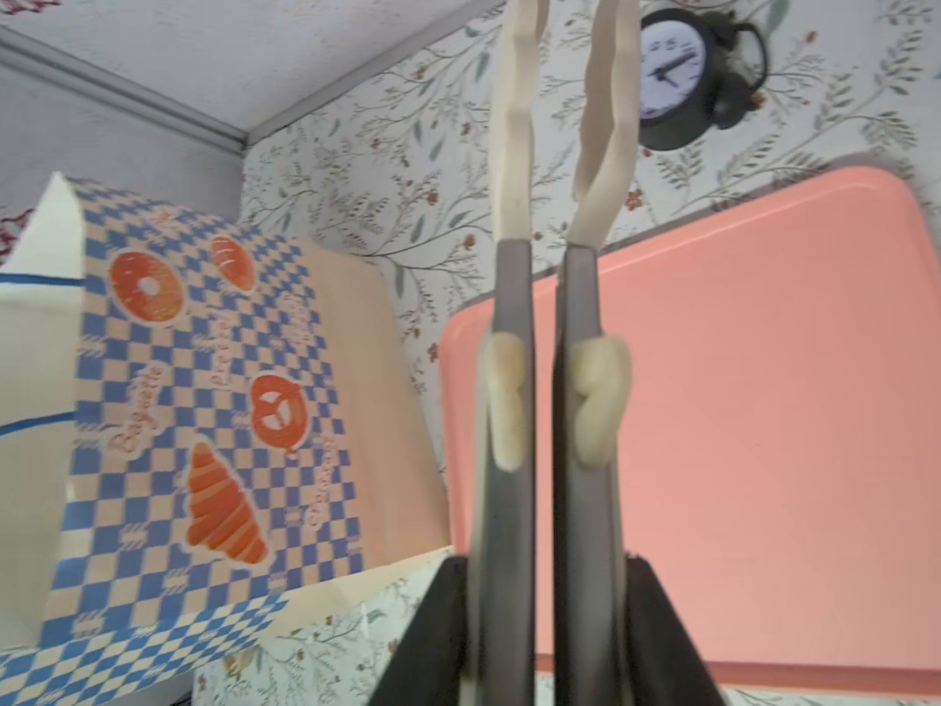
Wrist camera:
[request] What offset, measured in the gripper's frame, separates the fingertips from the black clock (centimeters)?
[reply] right 10.8, up 3.0 and forward 32.1
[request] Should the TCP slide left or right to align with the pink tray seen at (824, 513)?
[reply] right
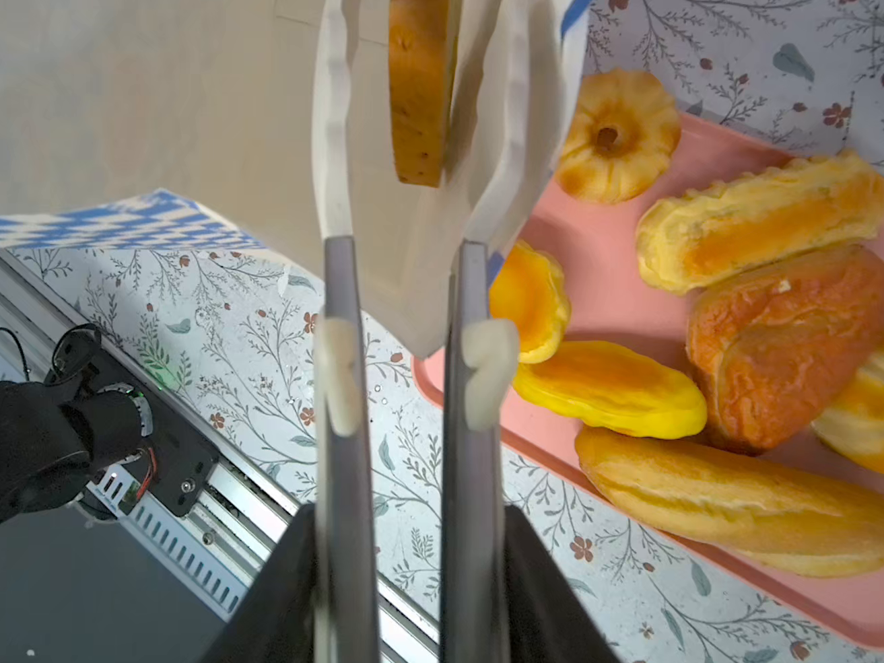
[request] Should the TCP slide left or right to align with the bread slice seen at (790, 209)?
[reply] right
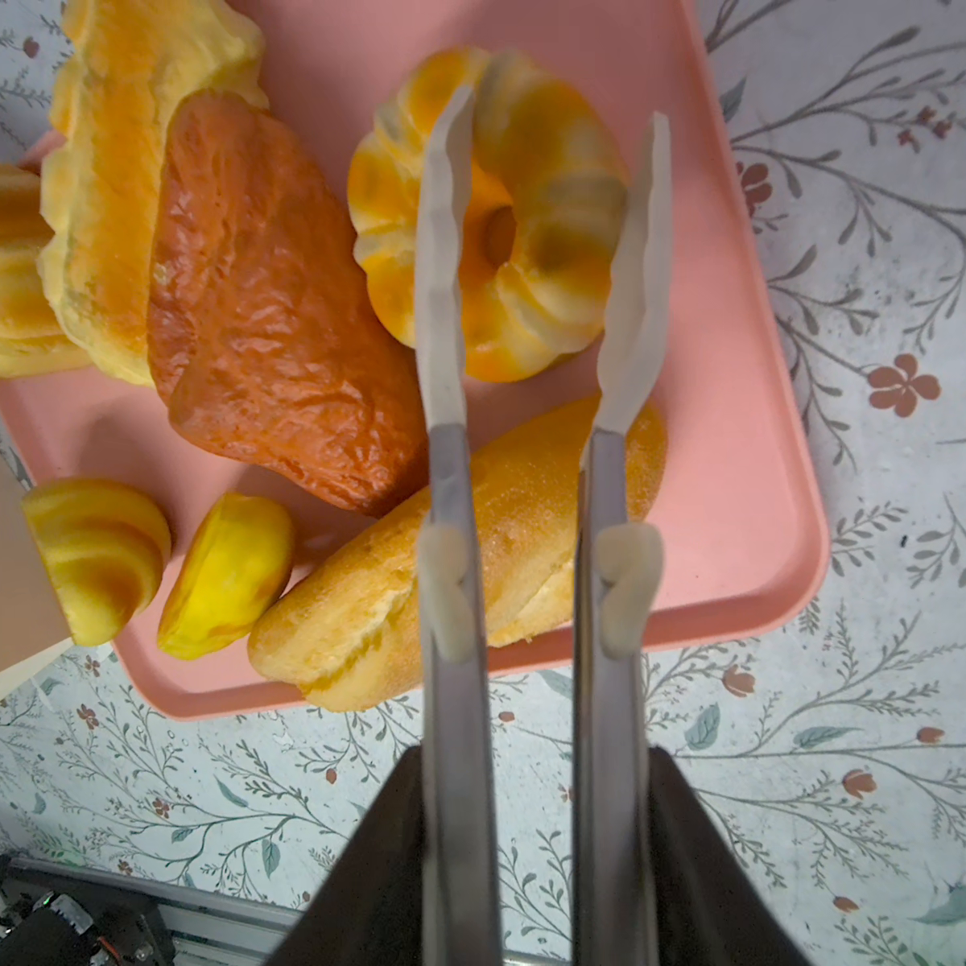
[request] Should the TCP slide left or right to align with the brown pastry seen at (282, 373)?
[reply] left
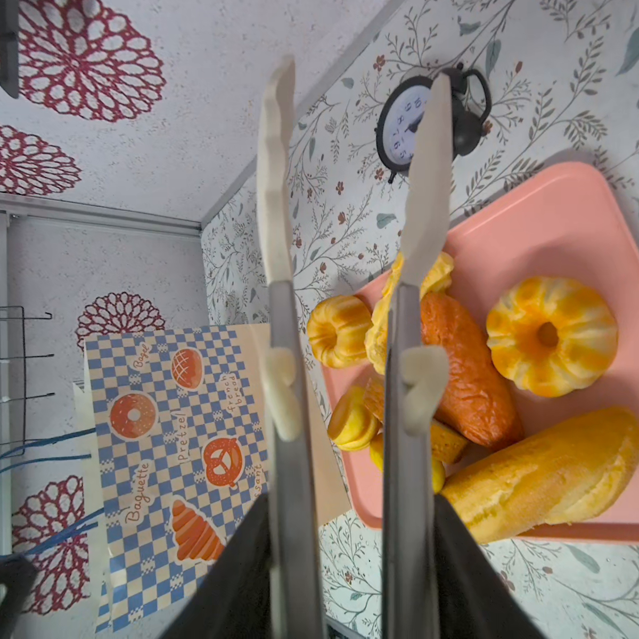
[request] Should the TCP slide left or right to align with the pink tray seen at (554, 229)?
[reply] right
